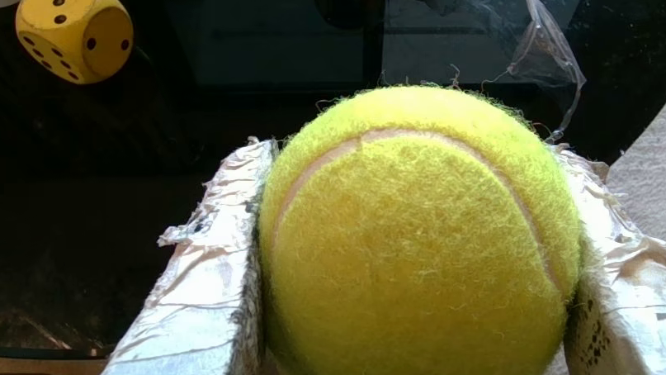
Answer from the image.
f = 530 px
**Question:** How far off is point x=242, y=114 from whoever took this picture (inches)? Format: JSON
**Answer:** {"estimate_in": 13.7}

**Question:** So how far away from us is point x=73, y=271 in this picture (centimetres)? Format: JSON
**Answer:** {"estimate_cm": 30.6}

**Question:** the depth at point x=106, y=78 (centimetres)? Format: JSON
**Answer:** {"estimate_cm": 36.2}

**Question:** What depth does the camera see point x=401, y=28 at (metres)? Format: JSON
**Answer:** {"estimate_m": 0.377}

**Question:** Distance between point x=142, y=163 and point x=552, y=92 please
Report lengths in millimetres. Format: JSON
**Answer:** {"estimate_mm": 269}

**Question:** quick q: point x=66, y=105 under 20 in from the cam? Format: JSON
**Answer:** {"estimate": true}

